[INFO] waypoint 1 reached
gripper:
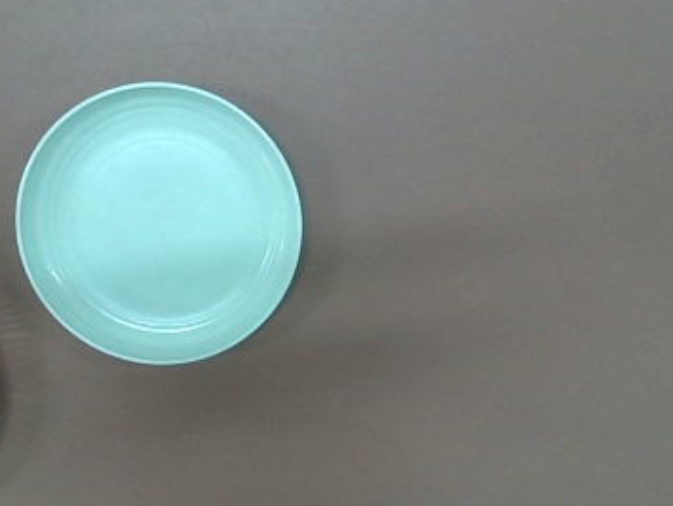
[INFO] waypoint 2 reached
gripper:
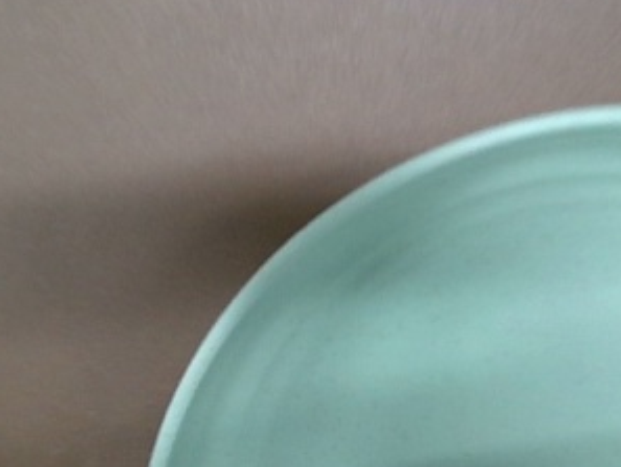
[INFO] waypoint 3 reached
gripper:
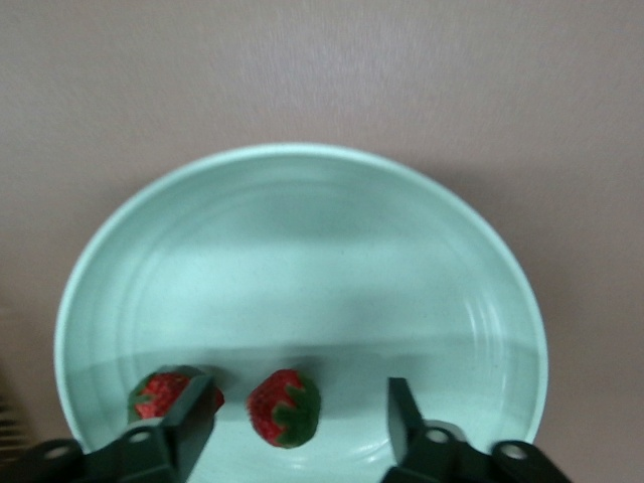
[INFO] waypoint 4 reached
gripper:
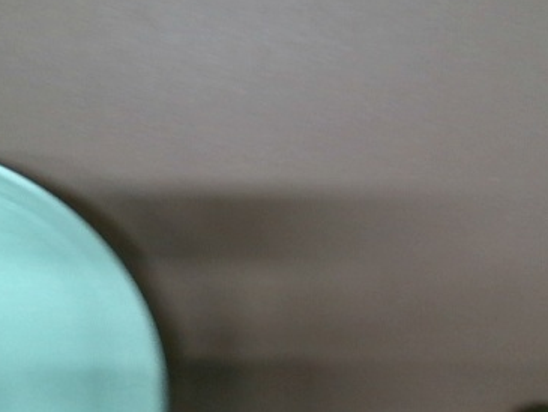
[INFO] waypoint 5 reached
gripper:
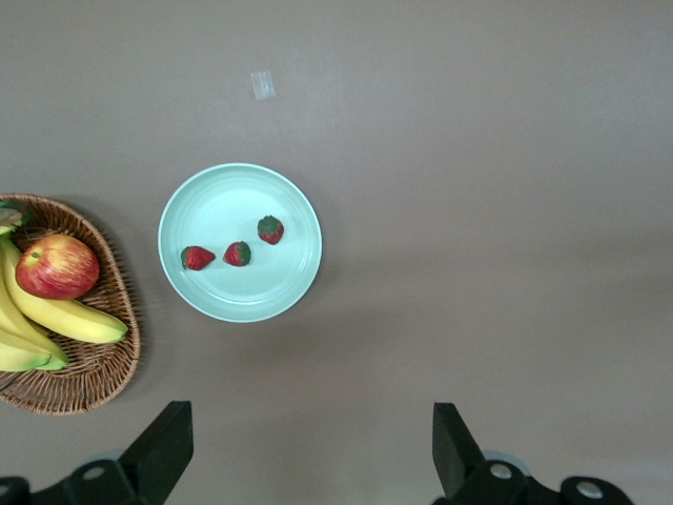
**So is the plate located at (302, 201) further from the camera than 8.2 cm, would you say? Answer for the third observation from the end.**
Yes.

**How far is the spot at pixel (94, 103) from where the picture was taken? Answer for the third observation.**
15.6 cm.

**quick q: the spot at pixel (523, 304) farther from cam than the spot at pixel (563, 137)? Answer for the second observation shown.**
Yes.

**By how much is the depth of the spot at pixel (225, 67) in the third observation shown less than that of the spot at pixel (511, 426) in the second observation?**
2.8 cm.

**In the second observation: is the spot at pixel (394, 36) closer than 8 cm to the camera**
No.

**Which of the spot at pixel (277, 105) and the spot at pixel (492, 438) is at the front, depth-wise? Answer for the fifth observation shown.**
The spot at pixel (277, 105).

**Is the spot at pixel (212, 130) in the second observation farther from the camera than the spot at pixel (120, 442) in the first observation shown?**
No.

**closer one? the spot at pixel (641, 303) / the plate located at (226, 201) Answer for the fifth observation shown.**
The plate located at (226, 201).

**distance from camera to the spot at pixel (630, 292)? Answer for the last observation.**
58.3 cm.

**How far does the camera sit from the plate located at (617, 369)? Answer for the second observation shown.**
17.6 cm.

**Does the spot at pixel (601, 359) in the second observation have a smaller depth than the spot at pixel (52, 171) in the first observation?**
Yes.

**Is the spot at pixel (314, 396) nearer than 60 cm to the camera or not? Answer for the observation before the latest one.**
Yes.

